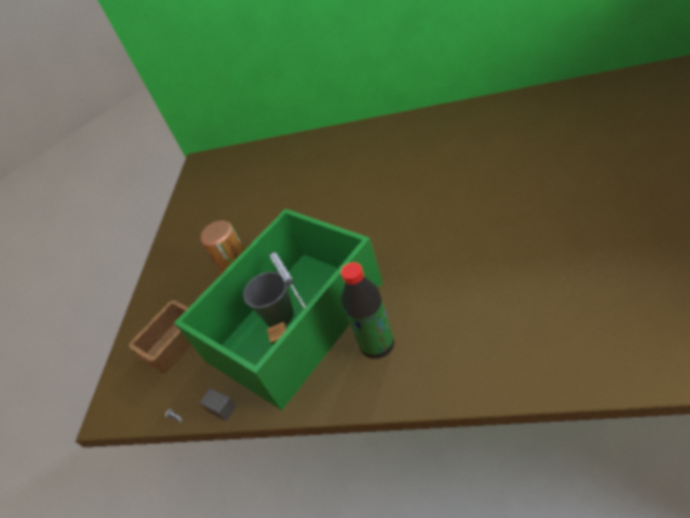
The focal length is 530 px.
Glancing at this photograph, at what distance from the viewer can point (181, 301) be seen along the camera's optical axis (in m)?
1.095

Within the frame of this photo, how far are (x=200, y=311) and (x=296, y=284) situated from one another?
0.673ft

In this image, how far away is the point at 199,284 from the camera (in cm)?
111.6

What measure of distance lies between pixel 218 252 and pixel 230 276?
93mm

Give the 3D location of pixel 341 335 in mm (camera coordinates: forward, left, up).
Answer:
(938, 7, -135)

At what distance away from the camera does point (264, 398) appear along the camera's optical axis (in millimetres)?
881

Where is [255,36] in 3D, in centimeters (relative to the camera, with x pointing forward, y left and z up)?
(124.4, 20.7, 51.1)

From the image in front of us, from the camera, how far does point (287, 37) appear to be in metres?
1.244

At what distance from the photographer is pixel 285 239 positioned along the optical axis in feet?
3.400

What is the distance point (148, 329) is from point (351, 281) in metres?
0.461

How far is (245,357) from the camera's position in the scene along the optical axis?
0.952m

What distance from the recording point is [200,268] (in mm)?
1150

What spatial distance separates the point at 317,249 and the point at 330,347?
0.694 feet

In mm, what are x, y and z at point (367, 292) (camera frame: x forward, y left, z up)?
(789, -33, -50)

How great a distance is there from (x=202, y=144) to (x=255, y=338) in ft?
2.328

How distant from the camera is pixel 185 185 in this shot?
4.543 ft

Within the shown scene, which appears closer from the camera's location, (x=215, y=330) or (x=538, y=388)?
(x=538, y=388)

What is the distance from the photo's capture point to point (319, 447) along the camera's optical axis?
172.1 cm

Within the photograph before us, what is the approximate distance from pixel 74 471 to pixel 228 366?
1.408 m
